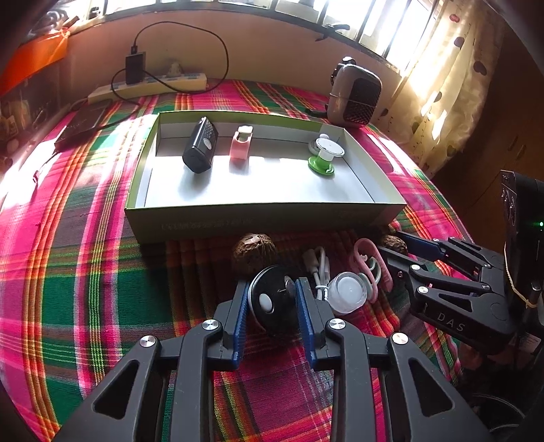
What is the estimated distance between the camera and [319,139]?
21.5 centimetres

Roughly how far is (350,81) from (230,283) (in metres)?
0.374

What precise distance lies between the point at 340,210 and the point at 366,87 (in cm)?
31.3

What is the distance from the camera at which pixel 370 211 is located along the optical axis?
0.173m

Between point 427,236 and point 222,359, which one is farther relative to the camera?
point 427,236

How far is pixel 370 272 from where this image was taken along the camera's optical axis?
142mm

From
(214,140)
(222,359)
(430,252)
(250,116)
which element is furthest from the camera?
(250,116)

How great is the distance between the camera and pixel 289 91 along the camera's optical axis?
454mm

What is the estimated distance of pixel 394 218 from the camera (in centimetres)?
22.1

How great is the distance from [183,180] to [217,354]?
15.0cm

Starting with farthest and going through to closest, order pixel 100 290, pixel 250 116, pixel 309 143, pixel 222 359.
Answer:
pixel 309 143, pixel 250 116, pixel 100 290, pixel 222 359

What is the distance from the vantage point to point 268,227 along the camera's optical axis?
15.1 cm

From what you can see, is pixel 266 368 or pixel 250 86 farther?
pixel 250 86

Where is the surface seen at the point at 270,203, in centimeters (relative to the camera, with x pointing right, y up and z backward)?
(-0.1, 1.7, -13.0)

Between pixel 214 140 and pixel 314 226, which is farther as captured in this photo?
pixel 214 140

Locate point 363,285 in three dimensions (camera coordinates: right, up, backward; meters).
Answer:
(0.063, -0.038, -0.133)

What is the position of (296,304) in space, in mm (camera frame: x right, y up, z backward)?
(14, -41, -112)

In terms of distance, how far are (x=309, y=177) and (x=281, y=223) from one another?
92 mm

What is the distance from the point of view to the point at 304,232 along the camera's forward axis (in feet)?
0.559

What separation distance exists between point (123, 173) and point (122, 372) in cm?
18.4

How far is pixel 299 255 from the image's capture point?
0.156 metres

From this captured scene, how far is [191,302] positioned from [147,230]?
0.175ft

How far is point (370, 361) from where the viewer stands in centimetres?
6.3
